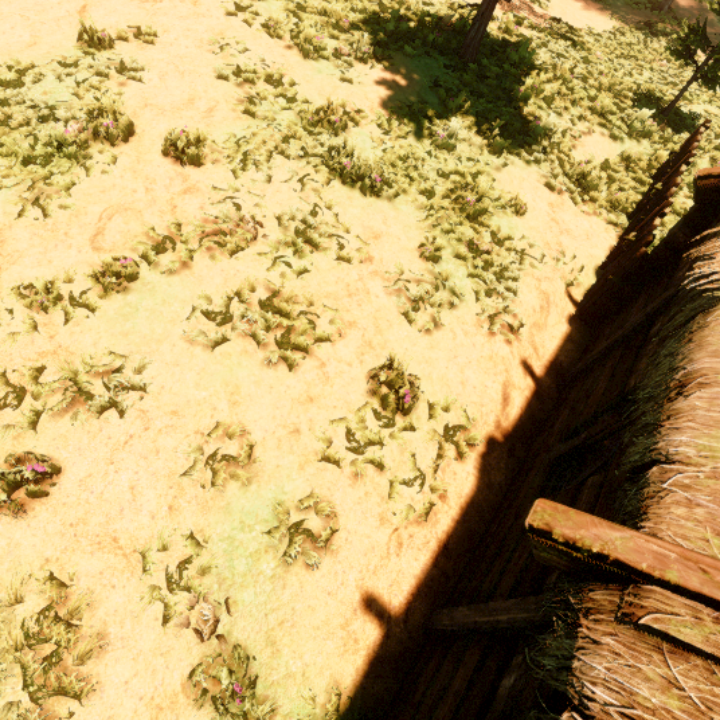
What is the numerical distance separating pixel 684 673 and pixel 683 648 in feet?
0.27

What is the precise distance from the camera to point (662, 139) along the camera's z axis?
10.6 metres

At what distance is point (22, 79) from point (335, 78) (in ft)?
17.5

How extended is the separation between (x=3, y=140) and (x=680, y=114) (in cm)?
1530

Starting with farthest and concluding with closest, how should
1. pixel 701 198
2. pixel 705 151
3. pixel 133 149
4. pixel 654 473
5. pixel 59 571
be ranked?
pixel 705 151 > pixel 133 149 > pixel 701 198 > pixel 59 571 > pixel 654 473

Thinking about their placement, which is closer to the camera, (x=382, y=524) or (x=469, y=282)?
(x=382, y=524)

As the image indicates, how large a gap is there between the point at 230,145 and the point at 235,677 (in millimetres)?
6996

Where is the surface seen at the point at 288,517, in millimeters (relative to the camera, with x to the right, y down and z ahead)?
(-741, 1607, 4364)

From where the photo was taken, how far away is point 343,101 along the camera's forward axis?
801 cm

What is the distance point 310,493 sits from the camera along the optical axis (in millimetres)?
4646

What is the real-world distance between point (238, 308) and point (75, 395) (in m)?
2.03

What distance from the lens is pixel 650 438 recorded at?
241 cm

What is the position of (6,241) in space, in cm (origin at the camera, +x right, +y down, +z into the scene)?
(-444, -149, 518)

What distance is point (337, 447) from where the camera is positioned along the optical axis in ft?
16.5

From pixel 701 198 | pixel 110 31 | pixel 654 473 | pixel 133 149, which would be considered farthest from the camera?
pixel 110 31

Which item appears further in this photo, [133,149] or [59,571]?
[133,149]

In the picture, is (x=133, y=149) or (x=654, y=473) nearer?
(x=654, y=473)

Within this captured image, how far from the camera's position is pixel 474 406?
5901 mm

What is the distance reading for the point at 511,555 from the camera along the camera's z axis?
13.7 feet

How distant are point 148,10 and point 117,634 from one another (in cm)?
1073

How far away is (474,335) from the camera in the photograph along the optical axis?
6.49 metres

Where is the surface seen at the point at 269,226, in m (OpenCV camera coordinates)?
(-1.34, -1.96, 6.22)

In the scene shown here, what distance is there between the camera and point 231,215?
6130mm
